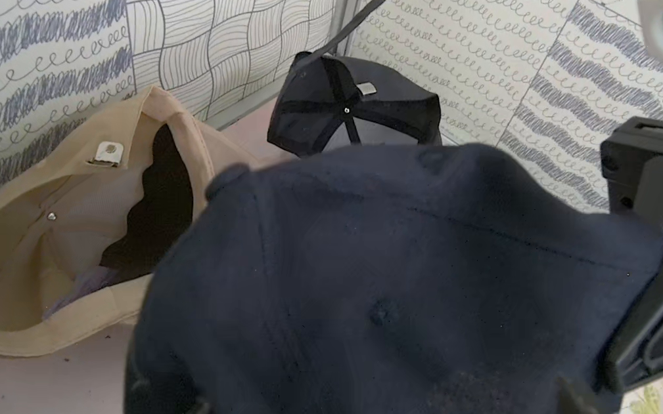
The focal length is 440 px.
<question>Give me the depth of pixel (x=201, y=138). Use cm. Roughly is fine. Digits only.</question>
<answer>46</answer>
<question>How far is pixel (x=87, y=405) from where the picture was taken? Use cm. Roughly is fine. Digits only.</question>
<answer>41</answer>
<question>Work out how far pixel (x=87, y=405) is from pixel (x=201, y=138). Use cm. Roughly is fine. Digits only.</question>
<answer>23</answer>
<question>Which would the camera see as farther away: pixel (x=292, y=168) or pixel (x=443, y=126)?</question>
<answer>pixel (x=443, y=126)</answer>
<question>Tell me the distance between the camera and pixel (x=528, y=105). Use cm. Roughly is fine. Digits only.</question>
<answer>66</answer>
<question>Depth reading at pixel (x=465, y=54)? Use cm. Roughly is fine. Digits only.</question>
<answer>68</answer>
